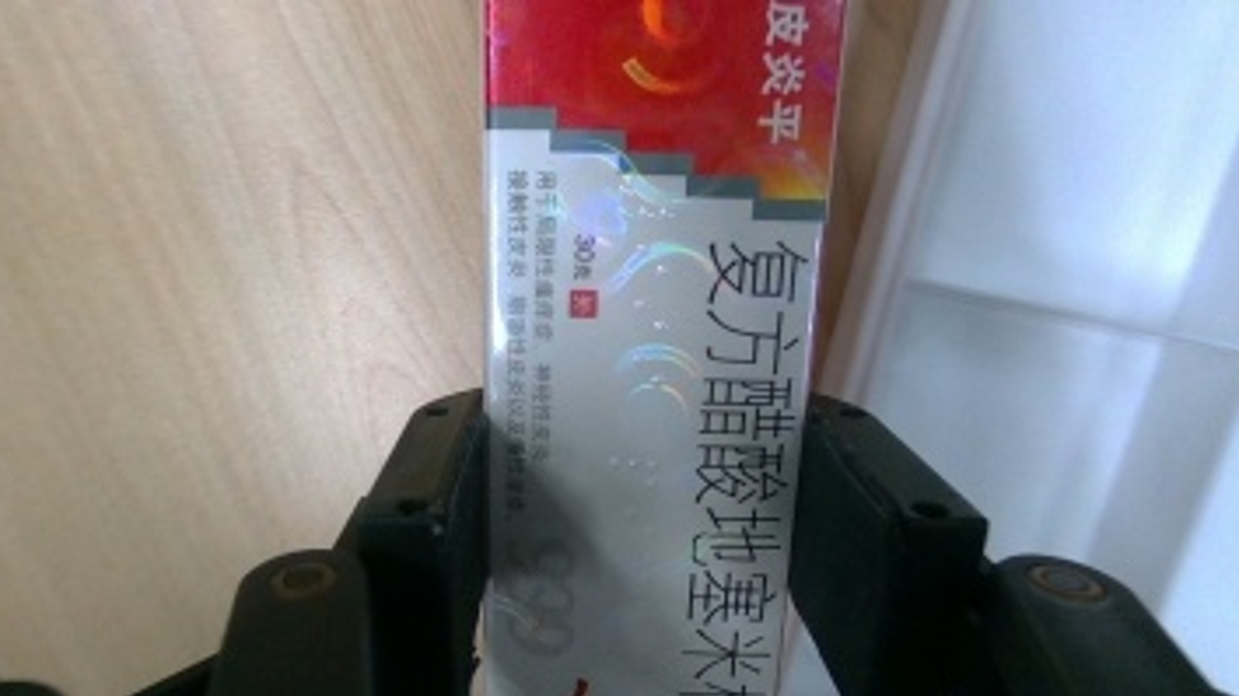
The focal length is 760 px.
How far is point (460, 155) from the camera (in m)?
0.170
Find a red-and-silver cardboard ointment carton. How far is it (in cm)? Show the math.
Pixel: (659, 96)
Endpoints: (491, 419), (803, 419)
Size in pixels = 803 - 491 = 312 px
Actual size ≈ 3.8 cm
Depth = focal length * actual size / size in pixels = 760 * 3.8 / 312 = 9.3 cm
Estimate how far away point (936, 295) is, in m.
0.175
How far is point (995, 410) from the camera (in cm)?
18.0
